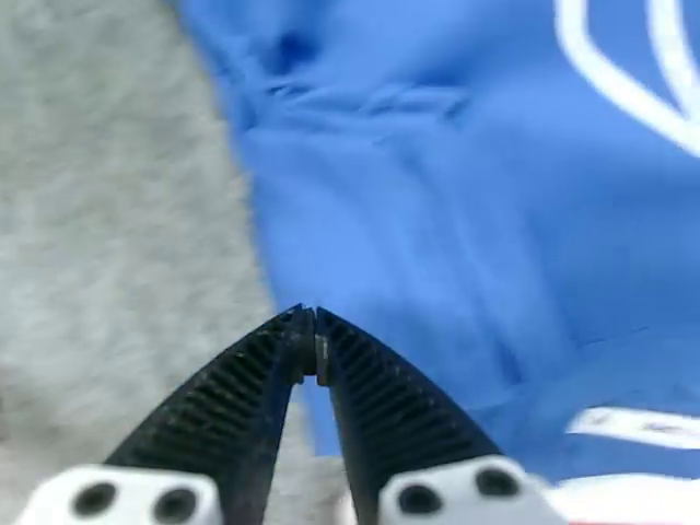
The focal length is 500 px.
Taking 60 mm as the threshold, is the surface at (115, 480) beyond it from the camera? Yes.
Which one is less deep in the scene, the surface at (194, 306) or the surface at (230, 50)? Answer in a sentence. Checking the surface at (194, 306) against the surface at (230, 50), the one with less depth is the surface at (230, 50).
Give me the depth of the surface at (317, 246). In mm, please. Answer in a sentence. The estimated depth of the surface at (317, 246) from the camera is 162 mm.
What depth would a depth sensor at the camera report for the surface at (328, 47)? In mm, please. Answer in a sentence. The surface at (328, 47) lies at roughly 133 mm from the camera.
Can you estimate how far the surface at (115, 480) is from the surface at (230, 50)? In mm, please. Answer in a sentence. Measured in 3D, the distance from the surface at (230, 50) to the surface at (115, 480) is 109 mm.
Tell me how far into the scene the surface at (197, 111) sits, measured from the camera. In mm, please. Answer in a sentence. The z-distance from the camera to the surface at (197, 111) is 148 mm.
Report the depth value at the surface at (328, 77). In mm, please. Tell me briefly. The surface at (328, 77) sits 136 mm from the camera.
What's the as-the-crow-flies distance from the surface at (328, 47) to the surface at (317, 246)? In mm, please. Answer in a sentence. The surface at (317, 246) lies at a distance from the surface at (328, 47) of about 60 mm.
